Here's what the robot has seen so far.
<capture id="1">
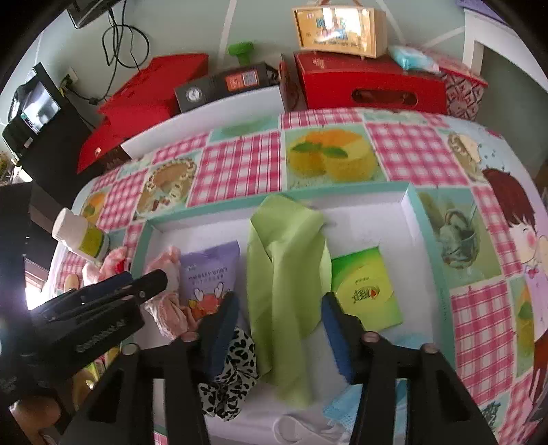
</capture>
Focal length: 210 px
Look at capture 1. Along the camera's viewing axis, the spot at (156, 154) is 13 inches out.
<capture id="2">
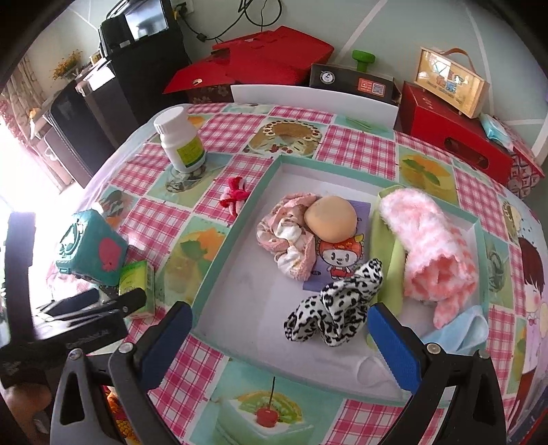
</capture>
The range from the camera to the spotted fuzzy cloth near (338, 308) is 5 inches.
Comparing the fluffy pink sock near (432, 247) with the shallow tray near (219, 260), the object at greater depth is the shallow tray.
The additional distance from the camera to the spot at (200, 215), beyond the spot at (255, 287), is 2 inches.
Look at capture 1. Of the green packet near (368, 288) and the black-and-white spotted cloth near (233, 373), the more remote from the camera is the green packet.
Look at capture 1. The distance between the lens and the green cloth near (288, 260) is 6 inches.
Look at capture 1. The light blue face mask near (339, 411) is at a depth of 4 inches.
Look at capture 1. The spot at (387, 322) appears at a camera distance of 5 inches.
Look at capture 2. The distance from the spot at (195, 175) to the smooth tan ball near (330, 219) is 9 inches.
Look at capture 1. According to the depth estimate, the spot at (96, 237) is 9 inches from the camera.
